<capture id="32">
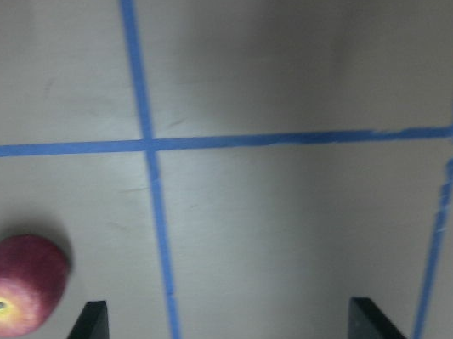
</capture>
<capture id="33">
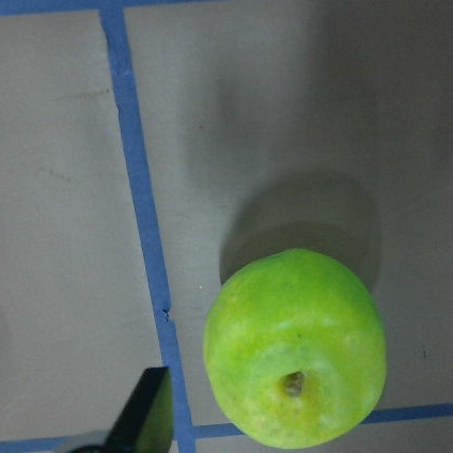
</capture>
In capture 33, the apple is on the right.
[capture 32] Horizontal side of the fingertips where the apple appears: left
